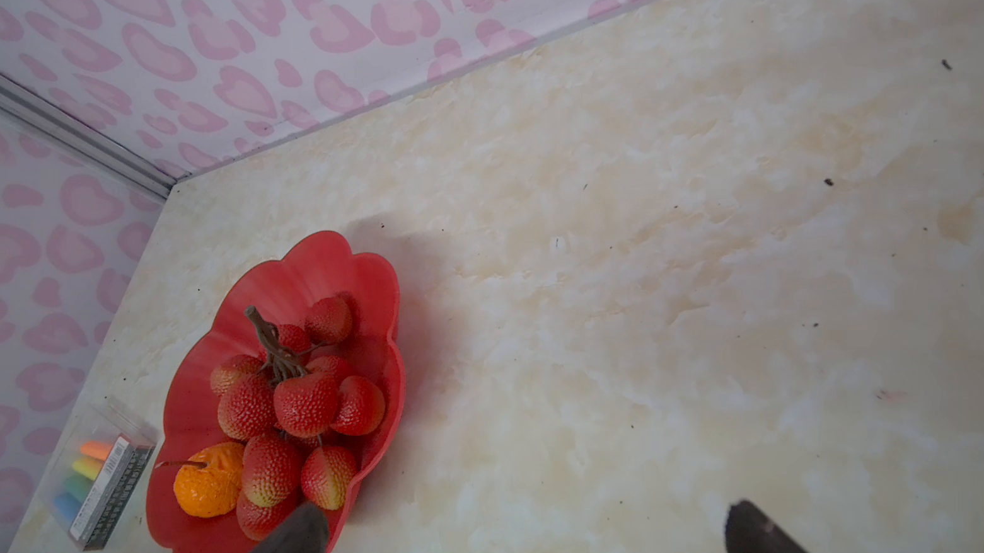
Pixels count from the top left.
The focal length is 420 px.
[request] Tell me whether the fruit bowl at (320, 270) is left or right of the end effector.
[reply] left
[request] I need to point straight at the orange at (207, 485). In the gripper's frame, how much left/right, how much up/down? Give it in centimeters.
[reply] left: 22.6; down: 17.3
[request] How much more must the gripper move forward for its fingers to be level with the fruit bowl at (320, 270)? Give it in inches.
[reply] 10.7
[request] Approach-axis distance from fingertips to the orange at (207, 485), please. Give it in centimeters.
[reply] 15.5
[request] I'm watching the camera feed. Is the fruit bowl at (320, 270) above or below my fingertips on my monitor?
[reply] above
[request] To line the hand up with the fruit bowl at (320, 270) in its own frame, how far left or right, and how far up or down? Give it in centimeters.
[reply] left: 16.9; down: 6.6
